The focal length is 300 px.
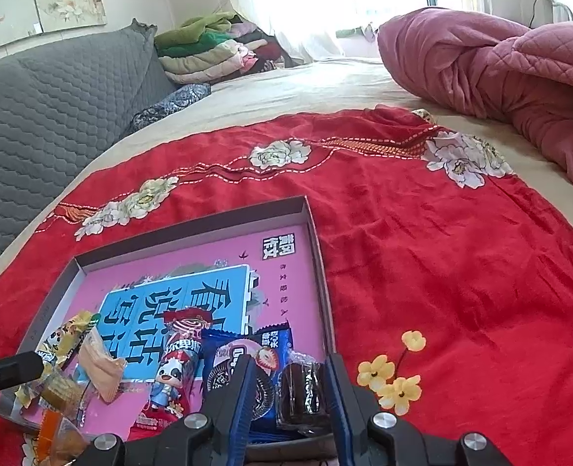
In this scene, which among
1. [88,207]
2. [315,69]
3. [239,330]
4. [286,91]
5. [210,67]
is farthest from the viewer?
[210,67]

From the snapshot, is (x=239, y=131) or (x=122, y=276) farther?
(x=239, y=131)

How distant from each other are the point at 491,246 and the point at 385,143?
0.238m

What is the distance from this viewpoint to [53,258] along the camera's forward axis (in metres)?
0.392

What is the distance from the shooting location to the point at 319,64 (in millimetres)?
1393

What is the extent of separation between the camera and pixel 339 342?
0.188 metres

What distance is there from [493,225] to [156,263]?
0.353 metres

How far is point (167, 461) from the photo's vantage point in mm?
53

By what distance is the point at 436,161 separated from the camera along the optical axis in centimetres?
35.7

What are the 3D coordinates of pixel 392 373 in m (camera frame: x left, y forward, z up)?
(-0.064, 0.161, -0.083)

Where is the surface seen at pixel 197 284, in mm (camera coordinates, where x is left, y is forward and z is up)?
(82, 267, -45)

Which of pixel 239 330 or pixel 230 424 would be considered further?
pixel 239 330

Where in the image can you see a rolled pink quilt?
(566, 78)

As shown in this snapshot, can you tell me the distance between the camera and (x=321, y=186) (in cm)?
35.8

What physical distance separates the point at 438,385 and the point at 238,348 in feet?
0.402

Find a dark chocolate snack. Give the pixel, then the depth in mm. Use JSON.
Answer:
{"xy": [303, 393], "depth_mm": 123}

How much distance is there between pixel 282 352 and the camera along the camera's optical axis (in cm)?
16.2

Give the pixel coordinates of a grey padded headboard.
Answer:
[0, 137]

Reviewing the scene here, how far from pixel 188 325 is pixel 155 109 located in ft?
3.942

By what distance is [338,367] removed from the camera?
10.3 cm
